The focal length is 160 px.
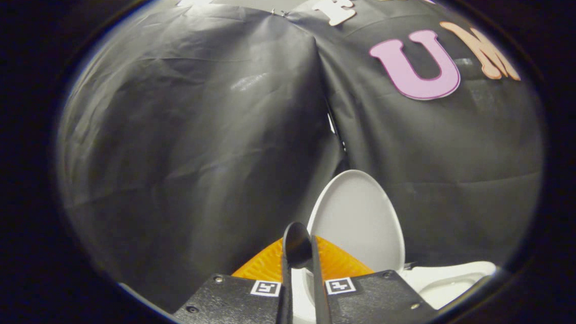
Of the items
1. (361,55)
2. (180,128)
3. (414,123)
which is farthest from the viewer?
(361,55)

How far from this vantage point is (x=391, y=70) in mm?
399

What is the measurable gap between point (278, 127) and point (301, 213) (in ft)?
0.923

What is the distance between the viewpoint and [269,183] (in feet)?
1.319

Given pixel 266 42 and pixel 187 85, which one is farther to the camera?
pixel 266 42

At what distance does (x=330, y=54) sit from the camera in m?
0.553

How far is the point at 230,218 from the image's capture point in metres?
0.348

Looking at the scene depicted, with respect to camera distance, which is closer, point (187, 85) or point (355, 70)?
point (187, 85)

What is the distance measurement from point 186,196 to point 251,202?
6.22 inches

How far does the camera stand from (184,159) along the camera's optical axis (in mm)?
315

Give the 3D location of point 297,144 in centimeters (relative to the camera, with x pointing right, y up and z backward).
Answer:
(2.6, 5.5, -45.0)

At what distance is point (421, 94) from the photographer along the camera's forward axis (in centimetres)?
34.1

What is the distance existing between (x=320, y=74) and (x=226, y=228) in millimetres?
655

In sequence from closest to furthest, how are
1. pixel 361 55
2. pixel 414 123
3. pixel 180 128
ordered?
1. pixel 180 128
2. pixel 414 123
3. pixel 361 55

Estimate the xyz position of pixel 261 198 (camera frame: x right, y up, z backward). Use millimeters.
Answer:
(-67, -102, -389)

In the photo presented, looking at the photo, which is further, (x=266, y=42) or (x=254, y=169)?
(x=266, y=42)

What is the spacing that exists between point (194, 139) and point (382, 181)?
22.66 inches

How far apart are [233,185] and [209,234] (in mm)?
151

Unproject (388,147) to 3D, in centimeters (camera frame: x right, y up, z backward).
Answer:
(32.5, 5.6, -45.8)

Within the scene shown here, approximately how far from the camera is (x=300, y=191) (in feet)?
1.477

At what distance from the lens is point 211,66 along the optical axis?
0.377 m

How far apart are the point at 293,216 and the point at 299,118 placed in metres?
0.320

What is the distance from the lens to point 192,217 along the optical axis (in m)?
0.301
